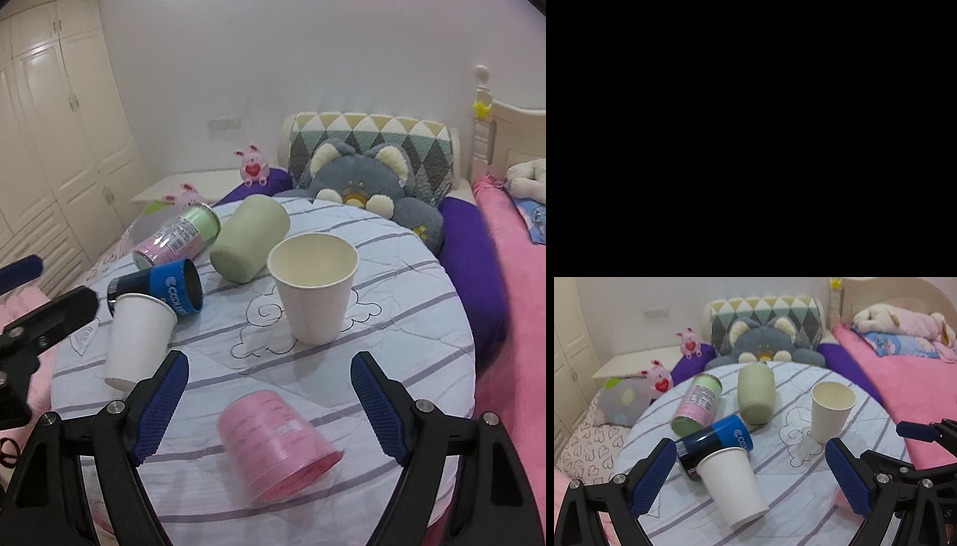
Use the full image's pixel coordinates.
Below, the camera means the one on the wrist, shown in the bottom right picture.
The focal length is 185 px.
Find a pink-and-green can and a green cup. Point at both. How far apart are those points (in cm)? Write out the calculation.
Pink-and-green can: pixel (696, 408), depth ≈ 28.9 cm
Green cup: pixel (755, 396), depth ≈ 30.6 cm
Gap in the image plane ≈ 9.6 cm
Depth gap = 30.6 − 28.9 = 1.7 cm
Total distance = √(gap in the image plane² + depth gap²) = √(9.6² + 1.7²) = 9.7 cm
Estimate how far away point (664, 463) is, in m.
0.093
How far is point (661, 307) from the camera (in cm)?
115.7
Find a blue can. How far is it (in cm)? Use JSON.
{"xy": [714, 444], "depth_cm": 23.2}
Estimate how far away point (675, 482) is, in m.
0.236
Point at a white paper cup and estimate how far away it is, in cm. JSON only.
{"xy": [734, 486], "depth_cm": 18.1}
